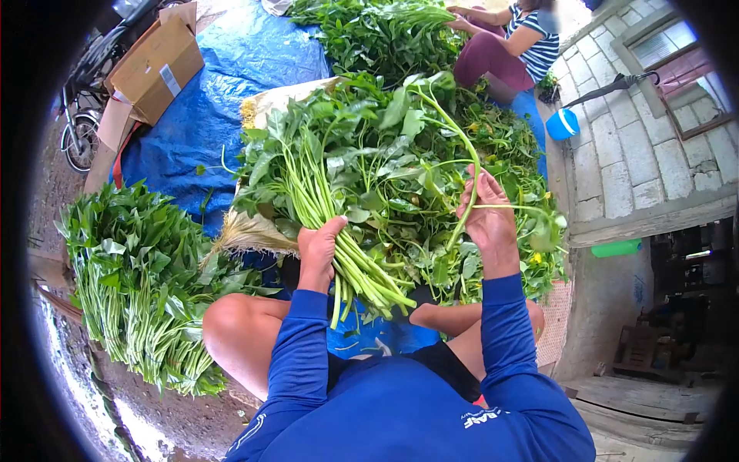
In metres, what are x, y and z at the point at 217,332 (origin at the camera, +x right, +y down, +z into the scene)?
(-0.258, 0.140, 0.262)

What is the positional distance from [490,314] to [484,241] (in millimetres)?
134

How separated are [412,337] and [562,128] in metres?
1.734

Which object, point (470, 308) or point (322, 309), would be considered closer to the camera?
point (322, 309)

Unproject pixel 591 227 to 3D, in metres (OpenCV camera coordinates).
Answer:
(1.131, -0.059, 0.982)

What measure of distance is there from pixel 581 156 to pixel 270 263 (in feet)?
6.043

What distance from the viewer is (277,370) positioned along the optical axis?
0.305 meters

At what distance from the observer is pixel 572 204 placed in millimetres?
1163

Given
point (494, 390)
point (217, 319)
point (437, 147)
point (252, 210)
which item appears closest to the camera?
point (217, 319)

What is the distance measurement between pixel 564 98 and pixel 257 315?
234.7cm

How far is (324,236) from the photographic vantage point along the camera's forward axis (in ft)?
1.351

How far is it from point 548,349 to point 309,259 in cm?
134.0

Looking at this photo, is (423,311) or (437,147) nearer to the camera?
(423,311)

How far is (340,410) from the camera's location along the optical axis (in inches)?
9.97

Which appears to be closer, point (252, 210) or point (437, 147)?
point (252, 210)

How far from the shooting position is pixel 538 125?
1180 mm

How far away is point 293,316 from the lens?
0.352m

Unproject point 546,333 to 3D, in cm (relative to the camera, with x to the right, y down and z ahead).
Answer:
(84.9, 52.1, 101.5)

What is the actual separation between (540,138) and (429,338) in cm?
129.8

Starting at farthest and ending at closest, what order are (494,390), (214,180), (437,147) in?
1. (437,147)
2. (214,180)
3. (494,390)

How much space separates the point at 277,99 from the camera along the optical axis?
70.3cm

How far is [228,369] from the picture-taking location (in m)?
0.270

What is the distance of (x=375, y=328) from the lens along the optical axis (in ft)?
2.572
